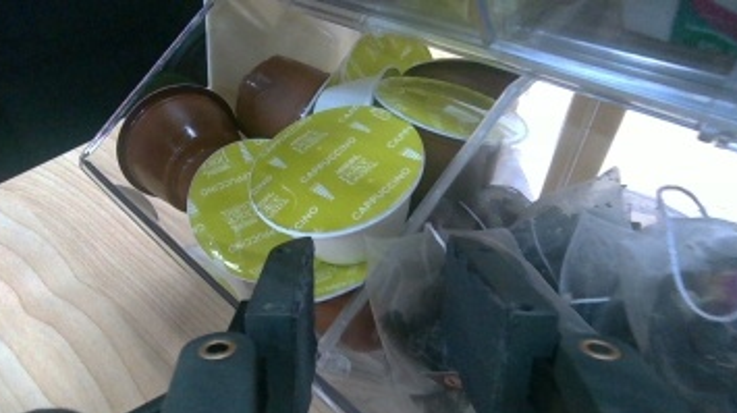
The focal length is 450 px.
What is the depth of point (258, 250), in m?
0.141
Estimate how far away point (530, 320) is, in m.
0.071
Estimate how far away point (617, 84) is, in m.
0.091
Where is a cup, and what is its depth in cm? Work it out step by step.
Position in the image: (179, 125)
Edge pixels: (135, 187), (211, 91)
Span in pixels = √((211 - 135)² + (187 - 91)²) = 122 px
Real span ≈ 5.0 cm
Distance = focal length · real span / span in pixels = 450 · 5.0 / 122 = 18.4 cm
